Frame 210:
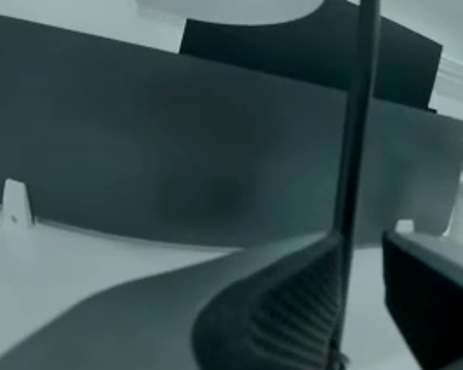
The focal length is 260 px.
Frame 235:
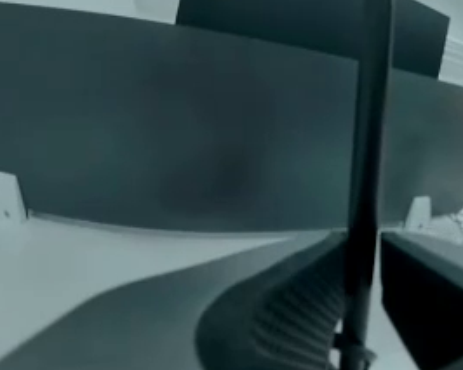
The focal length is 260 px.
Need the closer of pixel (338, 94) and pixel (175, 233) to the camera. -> pixel (338, 94)
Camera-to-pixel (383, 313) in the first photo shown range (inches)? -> about 10.9 inches
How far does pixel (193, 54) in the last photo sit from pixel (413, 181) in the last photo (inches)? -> about 14.3 inches
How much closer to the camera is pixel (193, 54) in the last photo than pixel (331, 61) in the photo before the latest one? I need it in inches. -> 7.3 inches
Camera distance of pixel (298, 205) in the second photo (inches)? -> about 14.3 inches
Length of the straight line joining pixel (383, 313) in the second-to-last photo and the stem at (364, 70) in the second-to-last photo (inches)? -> about 11.8 inches
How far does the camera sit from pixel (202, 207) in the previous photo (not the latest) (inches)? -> about 15.3 inches
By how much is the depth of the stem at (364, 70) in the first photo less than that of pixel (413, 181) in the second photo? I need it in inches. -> 9.9 inches
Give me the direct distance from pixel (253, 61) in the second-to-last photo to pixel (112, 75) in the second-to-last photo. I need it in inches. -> about 10.2 inches
